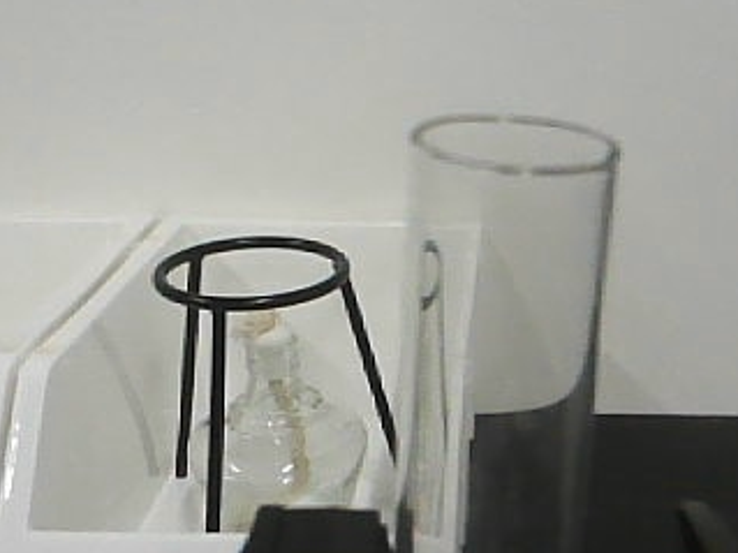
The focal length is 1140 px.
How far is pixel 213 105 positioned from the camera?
0.594m

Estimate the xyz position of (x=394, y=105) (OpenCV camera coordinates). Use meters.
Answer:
(0.013, -0.087, 0.584)

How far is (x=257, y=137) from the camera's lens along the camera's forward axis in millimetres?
597

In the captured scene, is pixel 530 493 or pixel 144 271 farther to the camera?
pixel 144 271

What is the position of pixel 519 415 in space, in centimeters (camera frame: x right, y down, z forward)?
(1.4, 1.3, 10.3)

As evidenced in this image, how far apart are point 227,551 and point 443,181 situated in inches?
12.80

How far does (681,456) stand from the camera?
0.578 meters

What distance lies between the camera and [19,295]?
622 millimetres

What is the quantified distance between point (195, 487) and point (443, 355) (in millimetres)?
466

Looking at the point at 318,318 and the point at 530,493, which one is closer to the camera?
the point at 530,493

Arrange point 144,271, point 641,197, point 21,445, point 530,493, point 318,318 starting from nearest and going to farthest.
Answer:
1. point 530,493
2. point 21,445
3. point 318,318
4. point 144,271
5. point 641,197

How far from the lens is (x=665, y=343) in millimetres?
610

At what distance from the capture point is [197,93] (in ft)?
1.947

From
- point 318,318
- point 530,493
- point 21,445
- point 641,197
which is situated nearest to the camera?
point 530,493

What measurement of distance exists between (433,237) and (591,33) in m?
0.481

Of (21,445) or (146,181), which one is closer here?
(21,445)

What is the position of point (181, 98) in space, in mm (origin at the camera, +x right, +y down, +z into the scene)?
(-94, -90, 595)

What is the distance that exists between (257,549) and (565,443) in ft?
0.098

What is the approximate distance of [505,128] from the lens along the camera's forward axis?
0.109 metres

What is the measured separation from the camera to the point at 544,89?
57.2cm

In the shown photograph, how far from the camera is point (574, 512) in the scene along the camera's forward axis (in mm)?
104

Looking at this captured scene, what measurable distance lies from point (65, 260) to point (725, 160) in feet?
1.128
